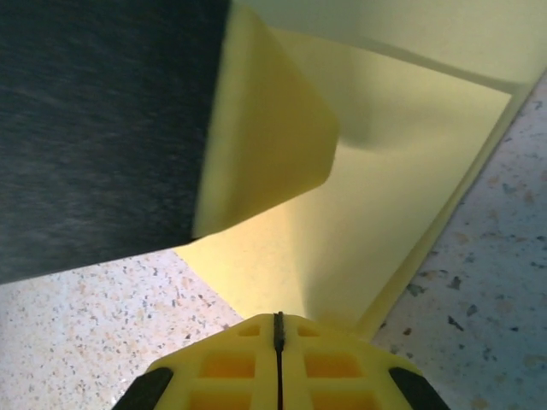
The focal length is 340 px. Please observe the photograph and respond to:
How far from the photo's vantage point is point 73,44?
0.139 ft

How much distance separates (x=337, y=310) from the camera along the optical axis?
0.101m

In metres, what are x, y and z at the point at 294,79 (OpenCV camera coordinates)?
(0.003, -0.023, 0.059)

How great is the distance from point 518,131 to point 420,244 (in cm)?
3.5

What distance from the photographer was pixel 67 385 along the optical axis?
0.652ft

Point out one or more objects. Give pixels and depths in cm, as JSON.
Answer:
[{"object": "paper", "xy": [385, 171], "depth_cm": 9.3}, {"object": "table", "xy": [85, 325], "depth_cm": 18.6}]

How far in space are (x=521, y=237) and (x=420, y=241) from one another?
0.022m

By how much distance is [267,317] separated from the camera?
0.087 meters

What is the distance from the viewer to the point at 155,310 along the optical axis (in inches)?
5.93

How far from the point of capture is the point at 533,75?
0.074 meters

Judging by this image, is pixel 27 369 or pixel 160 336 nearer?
pixel 160 336

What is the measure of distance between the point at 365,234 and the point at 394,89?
41 mm

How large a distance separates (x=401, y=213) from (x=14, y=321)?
11.25 inches

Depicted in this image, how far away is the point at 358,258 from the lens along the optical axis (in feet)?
0.319

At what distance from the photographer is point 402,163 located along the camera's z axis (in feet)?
0.296

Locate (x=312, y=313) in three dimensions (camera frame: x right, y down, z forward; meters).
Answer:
(0.012, 0.033, 0.106)

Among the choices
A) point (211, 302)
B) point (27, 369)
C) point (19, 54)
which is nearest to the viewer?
point (19, 54)

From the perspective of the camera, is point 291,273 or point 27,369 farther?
point 27,369
